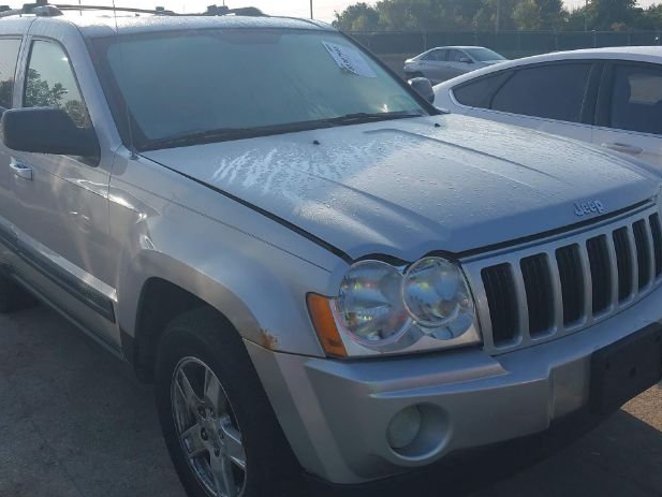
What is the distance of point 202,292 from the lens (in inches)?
95.2

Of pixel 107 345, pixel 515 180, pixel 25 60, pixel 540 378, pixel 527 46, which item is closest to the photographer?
pixel 540 378

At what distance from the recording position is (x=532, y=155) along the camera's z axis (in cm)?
296

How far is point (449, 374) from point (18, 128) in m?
1.95

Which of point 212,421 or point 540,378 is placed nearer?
point 540,378

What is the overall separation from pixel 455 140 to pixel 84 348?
106 inches

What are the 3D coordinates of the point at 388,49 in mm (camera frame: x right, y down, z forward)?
(3079, -10543, 40213)

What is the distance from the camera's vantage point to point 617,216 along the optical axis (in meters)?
2.63

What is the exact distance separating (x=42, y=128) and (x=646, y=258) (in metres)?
2.35

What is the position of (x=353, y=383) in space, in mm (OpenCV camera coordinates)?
(61, 364, 2028)

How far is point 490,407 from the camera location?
2.12 m

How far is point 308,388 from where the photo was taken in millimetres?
2120

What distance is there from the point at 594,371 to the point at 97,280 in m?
2.06

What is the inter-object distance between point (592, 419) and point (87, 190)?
2.17 metres

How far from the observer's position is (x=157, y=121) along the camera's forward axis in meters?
3.14

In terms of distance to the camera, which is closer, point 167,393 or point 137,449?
point 167,393

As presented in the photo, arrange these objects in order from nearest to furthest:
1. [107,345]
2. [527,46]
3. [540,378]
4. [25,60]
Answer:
[540,378] < [107,345] < [25,60] < [527,46]

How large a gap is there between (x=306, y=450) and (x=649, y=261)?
4.76ft

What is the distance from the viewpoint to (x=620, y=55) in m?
5.08

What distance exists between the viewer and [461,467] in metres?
2.17

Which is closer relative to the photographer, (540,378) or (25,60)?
(540,378)

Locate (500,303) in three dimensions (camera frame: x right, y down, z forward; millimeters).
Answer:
(503, 163, 2238)

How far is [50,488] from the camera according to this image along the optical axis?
3.15 m
